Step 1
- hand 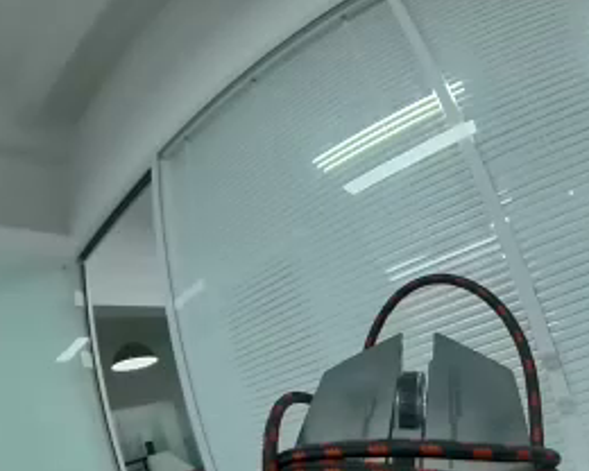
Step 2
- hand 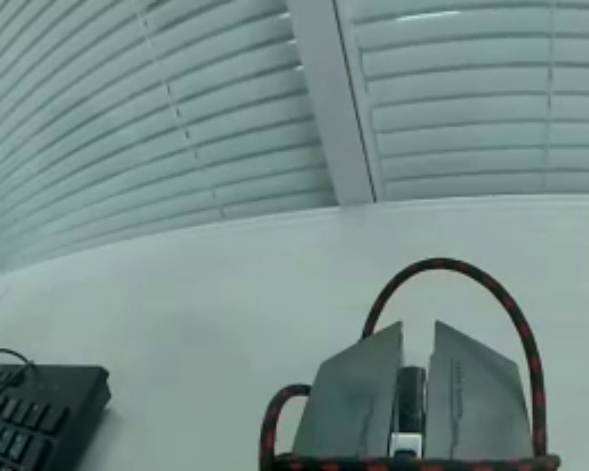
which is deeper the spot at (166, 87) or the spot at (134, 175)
It would be the spot at (134, 175).
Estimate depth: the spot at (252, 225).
Estimated at 0.51m.
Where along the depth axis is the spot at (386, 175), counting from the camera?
The spot at (386, 175) sits about 0.48m away.
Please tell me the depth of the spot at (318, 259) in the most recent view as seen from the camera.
It's about 0.40m away.
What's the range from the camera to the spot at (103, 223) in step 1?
I'd say 1.95m.
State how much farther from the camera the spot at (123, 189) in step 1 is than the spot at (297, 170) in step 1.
0.63m.
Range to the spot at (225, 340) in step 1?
The camera is 1.23m from the spot at (225, 340) in step 1.
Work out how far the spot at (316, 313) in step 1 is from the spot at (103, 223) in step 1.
They're about 1.51m apart.
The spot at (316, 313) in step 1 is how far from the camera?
Around 1.01m.
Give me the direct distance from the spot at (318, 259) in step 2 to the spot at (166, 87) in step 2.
Looks like 0.36m.
